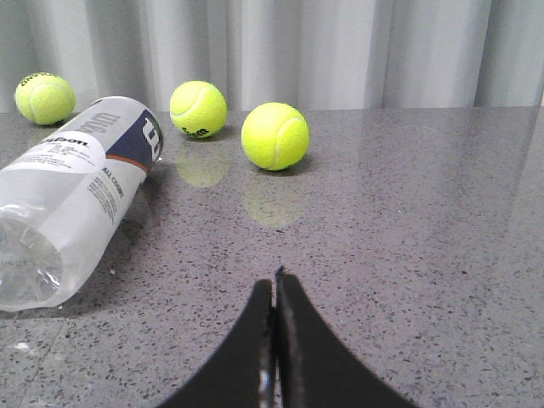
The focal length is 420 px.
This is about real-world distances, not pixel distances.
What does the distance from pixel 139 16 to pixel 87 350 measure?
0.541 meters

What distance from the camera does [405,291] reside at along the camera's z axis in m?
0.258

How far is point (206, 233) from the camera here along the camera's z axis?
31.5cm

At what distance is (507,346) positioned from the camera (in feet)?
0.722

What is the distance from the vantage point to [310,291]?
25.6 cm

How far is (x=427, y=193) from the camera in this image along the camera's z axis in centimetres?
38.6

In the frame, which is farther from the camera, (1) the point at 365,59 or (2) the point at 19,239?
(1) the point at 365,59

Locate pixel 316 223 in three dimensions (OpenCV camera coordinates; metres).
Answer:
(0.038, 0.024, 0.332)

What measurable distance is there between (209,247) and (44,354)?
119 mm

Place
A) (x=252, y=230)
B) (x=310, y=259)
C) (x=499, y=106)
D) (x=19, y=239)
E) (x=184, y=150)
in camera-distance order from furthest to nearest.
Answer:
(x=499, y=106)
(x=184, y=150)
(x=252, y=230)
(x=310, y=259)
(x=19, y=239)

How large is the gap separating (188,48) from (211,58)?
0.041 meters

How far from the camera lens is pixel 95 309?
24.0cm

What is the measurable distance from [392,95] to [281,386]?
0.659m

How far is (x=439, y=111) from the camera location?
0.660m

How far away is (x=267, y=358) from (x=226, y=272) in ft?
0.645

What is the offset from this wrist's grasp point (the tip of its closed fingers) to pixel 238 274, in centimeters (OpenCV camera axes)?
(-2.3, 2.0, 15.3)

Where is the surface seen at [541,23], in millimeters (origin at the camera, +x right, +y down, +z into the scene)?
(402, -253, 623)

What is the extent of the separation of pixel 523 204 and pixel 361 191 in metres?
0.138

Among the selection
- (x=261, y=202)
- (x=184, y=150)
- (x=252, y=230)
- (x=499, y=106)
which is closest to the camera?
(x=252, y=230)

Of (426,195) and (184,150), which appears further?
(184,150)

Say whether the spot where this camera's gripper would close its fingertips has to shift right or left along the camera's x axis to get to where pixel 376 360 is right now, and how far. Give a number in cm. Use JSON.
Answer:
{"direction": "right", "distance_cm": 5.1}

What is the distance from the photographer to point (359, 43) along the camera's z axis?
629 mm

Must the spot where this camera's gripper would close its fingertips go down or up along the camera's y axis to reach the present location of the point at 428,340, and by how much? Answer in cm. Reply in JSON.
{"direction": "down", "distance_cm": 4.5}

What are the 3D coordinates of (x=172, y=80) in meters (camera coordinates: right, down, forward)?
(-0.148, -0.173, 0.640)

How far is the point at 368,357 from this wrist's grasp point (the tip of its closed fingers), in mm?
117

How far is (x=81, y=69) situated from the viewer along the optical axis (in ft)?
2.007
